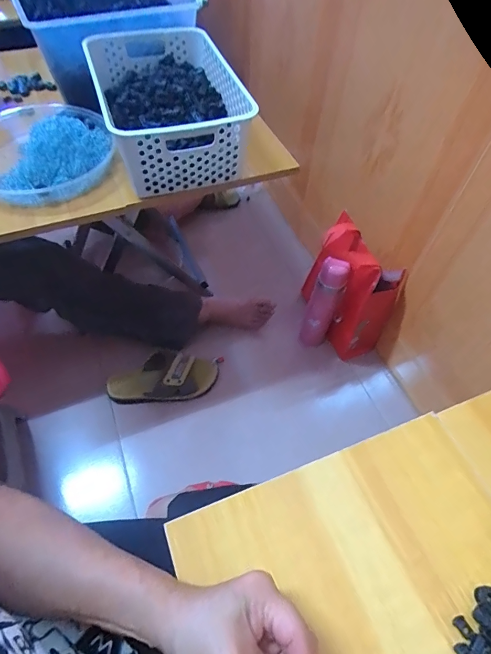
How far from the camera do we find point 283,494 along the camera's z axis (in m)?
0.369

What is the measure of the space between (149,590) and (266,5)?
50.34 inches

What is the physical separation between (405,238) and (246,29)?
807 millimetres

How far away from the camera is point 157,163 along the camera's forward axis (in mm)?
535

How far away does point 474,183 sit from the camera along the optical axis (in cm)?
62.1

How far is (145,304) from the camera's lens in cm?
90.2

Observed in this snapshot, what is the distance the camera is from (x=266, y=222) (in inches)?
56.57

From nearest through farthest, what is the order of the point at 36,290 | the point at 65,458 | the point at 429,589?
1. the point at 429,589
2. the point at 36,290
3. the point at 65,458

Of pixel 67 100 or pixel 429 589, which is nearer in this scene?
pixel 429 589

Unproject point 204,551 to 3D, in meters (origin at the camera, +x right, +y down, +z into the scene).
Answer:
(-0.036, 0.198, 0.341)

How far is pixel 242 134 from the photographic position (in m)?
0.550

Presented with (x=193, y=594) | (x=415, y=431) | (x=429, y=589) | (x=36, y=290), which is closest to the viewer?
(x=193, y=594)

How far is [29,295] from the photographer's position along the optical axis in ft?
2.443

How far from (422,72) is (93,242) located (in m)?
0.902

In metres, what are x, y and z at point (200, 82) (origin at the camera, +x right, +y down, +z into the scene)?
(-0.074, -0.404, 0.640)

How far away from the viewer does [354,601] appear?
32.4 centimetres

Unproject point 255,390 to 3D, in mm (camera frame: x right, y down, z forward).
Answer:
(25, 155, 953)

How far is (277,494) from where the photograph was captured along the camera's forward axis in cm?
36.9

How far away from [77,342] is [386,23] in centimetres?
93.3

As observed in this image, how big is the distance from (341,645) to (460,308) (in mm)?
607

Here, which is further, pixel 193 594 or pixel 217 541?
pixel 217 541

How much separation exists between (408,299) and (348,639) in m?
0.689

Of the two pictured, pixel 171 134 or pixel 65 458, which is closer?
pixel 171 134
